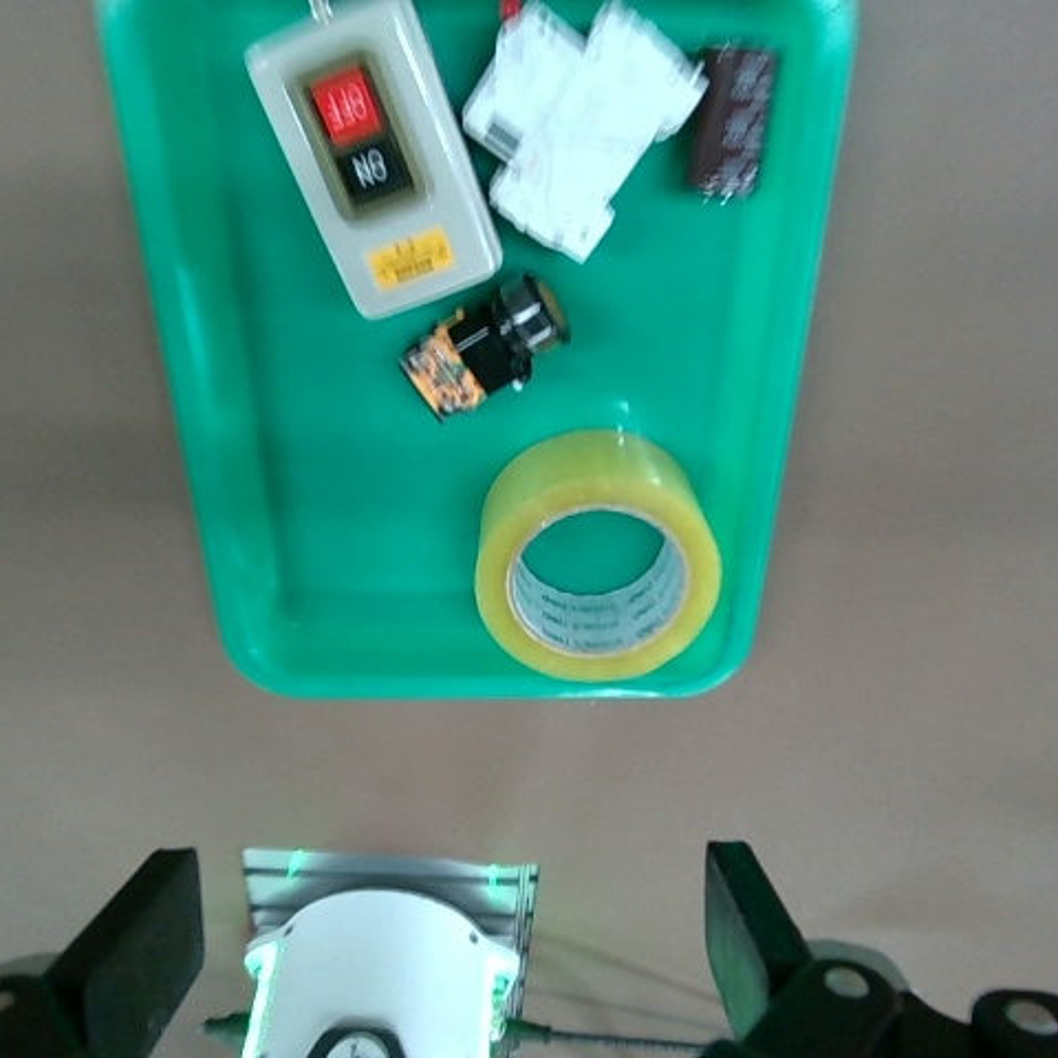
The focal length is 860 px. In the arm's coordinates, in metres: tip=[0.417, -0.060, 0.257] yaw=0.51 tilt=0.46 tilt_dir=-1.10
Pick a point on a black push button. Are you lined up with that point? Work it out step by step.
Black push button: pixel (375, 170)
Spot straight below the gripper: (493, 400)
Offset right in the picture ≈ -0.037 m
Offset up in the picture ≈ 0.095 m
Picture right, in the arm's axes = (cos(yaw), sin(yaw)) = (cos(0.51), sin(0.51)) = (0.873, 0.488)
Picture up, in the arm's axes = (-sin(yaw), cos(yaw)) = (-0.488, 0.873)
Move = offset right · picture right + offset up · picture up = -0.037 · (0.873, 0.488) + 0.095 · (-0.488, 0.873) = (-0.079, 0.065) m
New position = tip + move = (0.417, -0.060) + (-0.079, 0.065) = (0.338, 0.005) m
Distance to move = √((-0.079)² + 0.065²) = 0.102 m
Lined up (within 0.02 m)? 0.102 ≥ 0.02, so no
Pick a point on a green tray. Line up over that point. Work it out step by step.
Green tray: pixel (340, 497)
Spot straight below the gripper: (493, 400)
Offset right in the picture ≈ -0.077 m
Offset up in the picture ≈ -0.058 m
Picture right, in the arm's axes = (cos(yaw), sin(yaw)) = (cos(0.51), sin(0.51)) = (0.873, 0.488)
Picture up, in the arm's axes = (-sin(yaw), cos(yaw)) = (-0.488, 0.873)
Move = offset right · picture right + offset up · picture up = -0.077 · (0.873, 0.488) + (-0.058) · (-0.488, 0.873) = (-0.039, -0.088) m
New position = tip + move = (0.417, -0.060) + (-0.039, -0.088) = (0.378, -0.148) m
Distance to move = √((-0.039)² + (-0.088)²) = 0.096 m
Lined up before moving (within 0.02 m)? 0.096 ≥ 0.02, so no
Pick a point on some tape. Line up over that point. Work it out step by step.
Tape: pixel (620, 633)
Spot straight below the gripper: (493, 400)
Offset right in the picture ≈ 0.058 m
Offset up in the picture ≈ -0.116 m
Picture right, in the arm's axes = (cos(yaw), sin(yaw)) = (cos(0.51), sin(0.51)) = (0.873, 0.488)
Picture up, in the arm's axes = (-sin(yaw), cos(yaw)) = (-0.488, 0.873)
Move = offset right · picture right + offset up · picture up = 0.058 · (0.873, 0.488) + (-0.116) · (-0.488, 0.873) = (0.107, -0.073) m
New position = tip + move = (0.417, -0.060) + (0.107, -0.073) = (0.524, -0.133) m
Distance to move = √(0.107² + (-0.073)²) = 0.130 m
Lined up before moving (within 0.02 m)? 0.130 ≥ 0.02, so no
